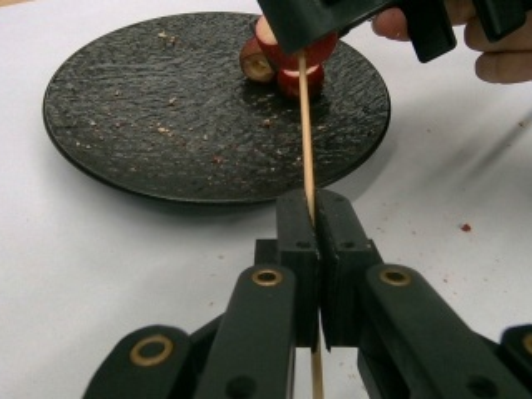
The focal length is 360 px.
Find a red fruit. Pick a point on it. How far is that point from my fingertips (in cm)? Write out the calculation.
Where the fingertips would meet: at (303, 223), depth ≈ 11.4 cm
Red fruit: at (256, 68), depth ≈ 24.6 cm
Forward = object depth - fingertip depth = 24.6 - 11.4 = 13.2 cm
Right of the fingertips ≈ -2.1 cm
Down from the fingertips ≈ -9.7 cm
Total distance = √(forward² + right² + down²) = √(13.2² + (-2.1)² + (-9.7)²) = 16.5 cm
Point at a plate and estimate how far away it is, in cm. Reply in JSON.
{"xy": [183, 133], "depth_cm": 21.2}
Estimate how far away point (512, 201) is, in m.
0.20
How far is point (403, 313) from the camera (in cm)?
6.0
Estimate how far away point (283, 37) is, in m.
0.13
